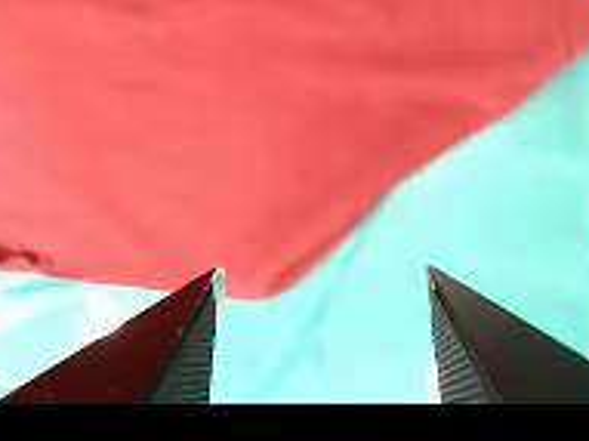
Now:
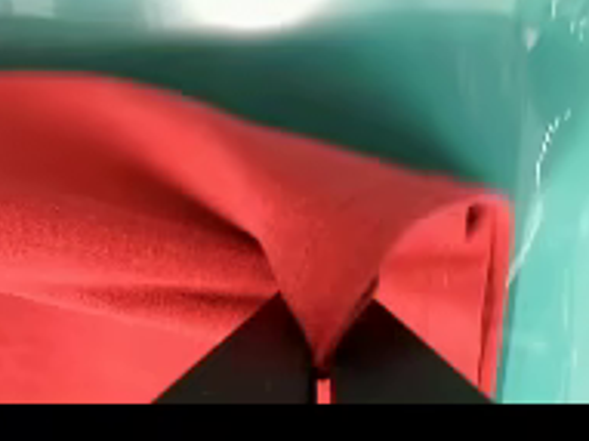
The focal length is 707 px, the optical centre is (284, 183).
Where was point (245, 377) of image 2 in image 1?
on the gripper
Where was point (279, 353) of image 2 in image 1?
on the gripper
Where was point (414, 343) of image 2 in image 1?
on the gripper
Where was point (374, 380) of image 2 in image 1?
on the gripper
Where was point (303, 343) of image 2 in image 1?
on the gripper
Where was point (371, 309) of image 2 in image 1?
on the gripper
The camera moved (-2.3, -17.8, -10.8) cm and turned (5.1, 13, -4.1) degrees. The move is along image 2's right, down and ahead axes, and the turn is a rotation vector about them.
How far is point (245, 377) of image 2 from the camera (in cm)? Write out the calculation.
In image 1: it moves with the camera, so can't triangulate
Estimated depth ≈ 11.2 cm
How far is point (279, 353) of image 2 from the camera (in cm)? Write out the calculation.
In image 1: it moves with the camera, so can't triangulate
Estimated depth ≈ 12.1 cm
